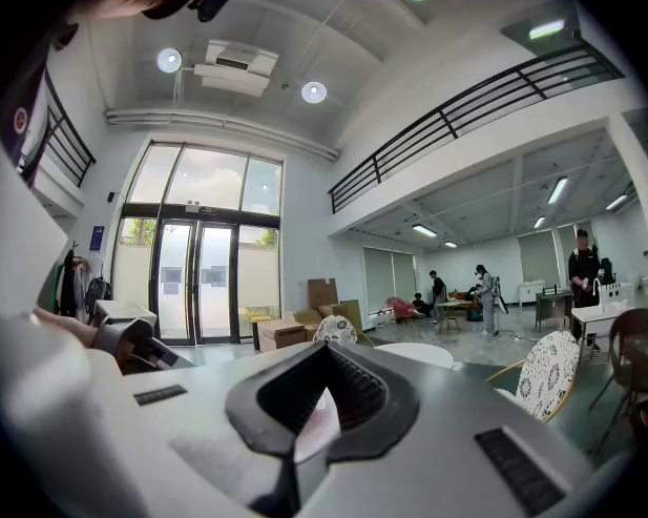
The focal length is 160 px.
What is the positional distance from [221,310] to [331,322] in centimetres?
249.4

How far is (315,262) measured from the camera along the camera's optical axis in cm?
353.8

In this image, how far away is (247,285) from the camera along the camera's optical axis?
2976mm

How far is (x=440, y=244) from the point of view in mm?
5304

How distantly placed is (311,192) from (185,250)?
3039 mm

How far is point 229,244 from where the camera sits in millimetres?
2931

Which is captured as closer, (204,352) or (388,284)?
(204,352)

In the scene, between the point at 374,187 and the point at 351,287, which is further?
the point at 351,287

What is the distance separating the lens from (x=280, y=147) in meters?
3.541

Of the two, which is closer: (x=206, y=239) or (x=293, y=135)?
(x=206, y=239)

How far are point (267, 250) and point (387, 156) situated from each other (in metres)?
3.060

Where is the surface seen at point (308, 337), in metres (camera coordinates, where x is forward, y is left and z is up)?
(2.116, 0.229, -1.120)

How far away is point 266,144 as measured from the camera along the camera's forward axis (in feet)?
10.929

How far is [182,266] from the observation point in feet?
7.840

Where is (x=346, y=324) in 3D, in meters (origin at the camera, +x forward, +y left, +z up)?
(1.306, -0.189, -0.564)

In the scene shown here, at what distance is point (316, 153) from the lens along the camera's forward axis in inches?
155.38

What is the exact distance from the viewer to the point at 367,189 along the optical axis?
301.6 cm

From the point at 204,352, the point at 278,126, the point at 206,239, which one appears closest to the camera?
the point at 204,352

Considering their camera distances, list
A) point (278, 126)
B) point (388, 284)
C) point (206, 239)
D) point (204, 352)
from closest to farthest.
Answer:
point (204, 352)
point (206, 239)
point (278, 126)
point (388, 284)

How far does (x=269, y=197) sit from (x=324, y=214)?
1.381 meters

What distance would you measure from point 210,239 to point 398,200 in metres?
3.465

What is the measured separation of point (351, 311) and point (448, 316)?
9.326 ft

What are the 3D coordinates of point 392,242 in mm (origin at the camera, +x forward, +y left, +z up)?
(5178, -2343, 585)
